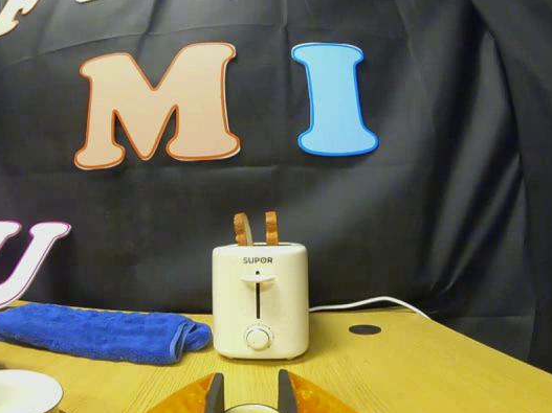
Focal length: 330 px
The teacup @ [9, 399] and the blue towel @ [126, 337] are 26.1 cm apart.
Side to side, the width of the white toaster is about 13.0 cm.
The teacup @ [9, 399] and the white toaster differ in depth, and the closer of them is the teacup.
